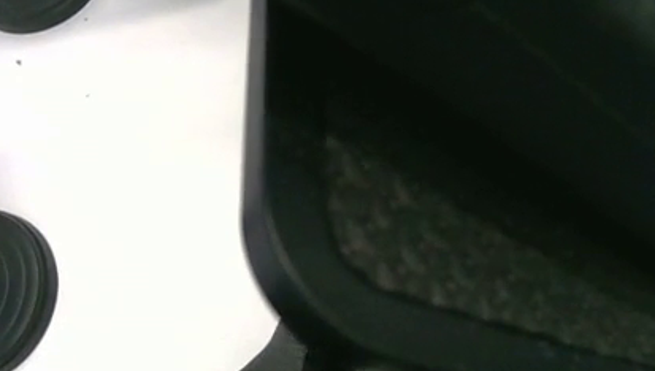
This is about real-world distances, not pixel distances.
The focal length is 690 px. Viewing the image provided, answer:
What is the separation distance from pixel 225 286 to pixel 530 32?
0.37 m

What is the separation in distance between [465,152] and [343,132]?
1.4 cm

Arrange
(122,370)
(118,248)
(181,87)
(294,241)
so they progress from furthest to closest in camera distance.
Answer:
(181,87) → (118,248) → (122,370) → (294,241)

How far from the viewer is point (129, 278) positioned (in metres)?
0.43

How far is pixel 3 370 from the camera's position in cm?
41.9

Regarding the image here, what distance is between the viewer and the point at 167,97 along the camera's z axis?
0.46 m

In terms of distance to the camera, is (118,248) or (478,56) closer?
(478,56)

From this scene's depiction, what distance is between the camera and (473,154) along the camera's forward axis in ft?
0.21

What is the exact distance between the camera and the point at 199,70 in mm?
466

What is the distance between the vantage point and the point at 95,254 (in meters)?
0.44

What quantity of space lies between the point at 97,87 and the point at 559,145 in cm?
45.5

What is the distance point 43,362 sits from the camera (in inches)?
16.58

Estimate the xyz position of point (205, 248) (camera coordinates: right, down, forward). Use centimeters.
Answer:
(-7.4, 3.9, 42.3)

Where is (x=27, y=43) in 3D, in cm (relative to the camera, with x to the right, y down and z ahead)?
(-21.0, -10.0, 50.2)

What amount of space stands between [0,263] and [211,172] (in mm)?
140

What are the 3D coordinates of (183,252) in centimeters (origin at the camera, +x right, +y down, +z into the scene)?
(-8.8, 4.2, 42.5)

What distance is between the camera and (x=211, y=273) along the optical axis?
1.368ft

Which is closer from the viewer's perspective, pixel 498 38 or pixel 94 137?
pixel 498 38

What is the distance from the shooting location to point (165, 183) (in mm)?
444

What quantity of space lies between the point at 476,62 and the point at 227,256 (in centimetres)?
37.2

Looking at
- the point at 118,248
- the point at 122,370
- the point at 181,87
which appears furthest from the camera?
the point at 181,87

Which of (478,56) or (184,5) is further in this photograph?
(184,5)

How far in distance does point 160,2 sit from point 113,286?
7.86 inches
